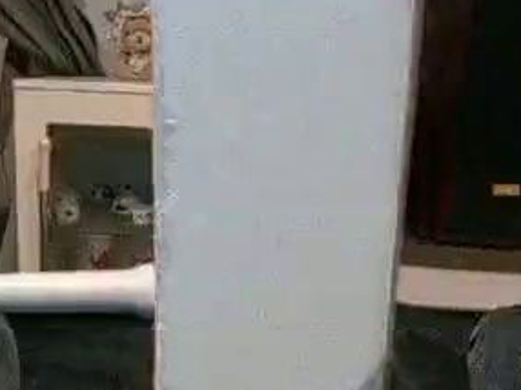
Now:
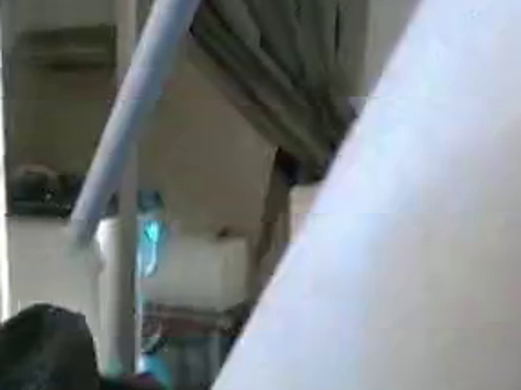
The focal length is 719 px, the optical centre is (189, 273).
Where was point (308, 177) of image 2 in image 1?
[42, 70]
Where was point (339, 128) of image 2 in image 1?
[66, 23]
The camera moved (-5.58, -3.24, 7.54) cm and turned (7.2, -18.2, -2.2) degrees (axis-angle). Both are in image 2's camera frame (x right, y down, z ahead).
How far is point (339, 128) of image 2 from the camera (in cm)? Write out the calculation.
Match in image 1: (66, 23)
Lens distortion: small
Corrected for the turn = (66, 23) rotated by (-7.2, 18.2, 2.2) degrees = (305, 121)
Parallax in x = 305 − 339 = -34 px
Pixels from centre = 305 − 189 = 116 px
Depth = (focal length × move right − pixels from centre × move ahead) / parallax = (719 × (-5.58) − 116 × 7.54) / (-34) = (-4012.02 − 874.64) / (-34) = -4886.66 / (-34) = 143.7 cm
